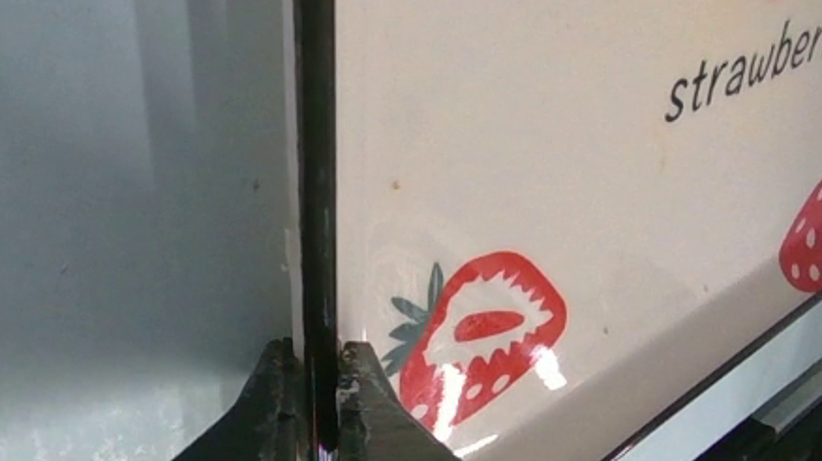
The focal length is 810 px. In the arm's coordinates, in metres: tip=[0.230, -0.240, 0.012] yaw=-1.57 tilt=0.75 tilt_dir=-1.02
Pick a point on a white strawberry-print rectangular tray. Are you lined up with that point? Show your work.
White strawberry-print rectangular tray: pixel (582, 182)
Spot straight below the gripper: (305, 346)
Error right in the image ≈ 0.079 m
Error up in the image ≈ 0.012 m
Image right, in the arm's axes = (cos(yaw), sin(yaw)) = (cos(-1.57), sin(-1.57)) = (0.001, -1.000)
Image up, in the arm's axes = (-sin(yaw), cos(yaw)) = (1.000, 0.001)
Move = error right × image right + error up × image up = 0.079 × (0.001, -1.000) + 0.012 × (1.000, 0.001) = (0.012, -0.079) m
New position = tip + move = (0.230, -0.240) + (0.012, -0.079) = (0.242, -0.319) m
Length of the move = √(0.012² + (-0.079)²) = 0.080 m
Lined up (within 0.02 m)? 0.080 ≥ 0.02, so no
